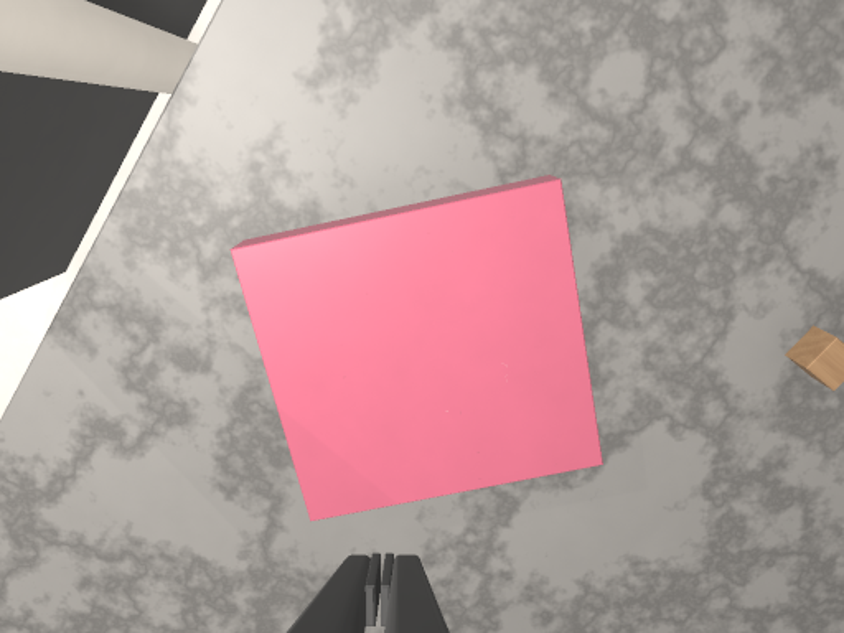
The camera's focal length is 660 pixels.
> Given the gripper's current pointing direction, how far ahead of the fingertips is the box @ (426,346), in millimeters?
286 millimeters
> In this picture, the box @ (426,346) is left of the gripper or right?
Right
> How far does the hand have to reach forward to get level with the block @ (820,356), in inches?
11.9 inches
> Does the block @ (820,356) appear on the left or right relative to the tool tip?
Right
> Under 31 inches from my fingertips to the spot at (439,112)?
Yep
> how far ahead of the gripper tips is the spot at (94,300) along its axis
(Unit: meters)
0.313 meters
